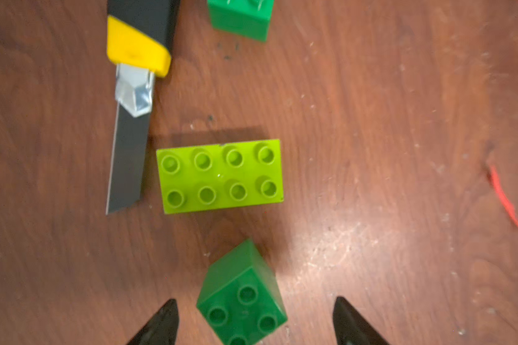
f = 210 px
Which way should I push the utility knife @ [139, 34] to get it closer to the lime oblong brick @ [221, 176]: left or right, from the camera's view?
Right
If this photo were flipped upside down, would the dark green square brick @ [241, 313] appear above the utility knife @ [139, 34]?
Yes
Pulling a blind down over this picture from the top, which disappears first: the dark green square brick @ [241, 313] or the lime oblong brick @ [221, 176]?
The lime oblong brick
If the gripper were lined up over the utility knife @ [139, 34] but meant to reach the dark green square brick @ [241, 313], which way should it shift in the image, left or right?
Right
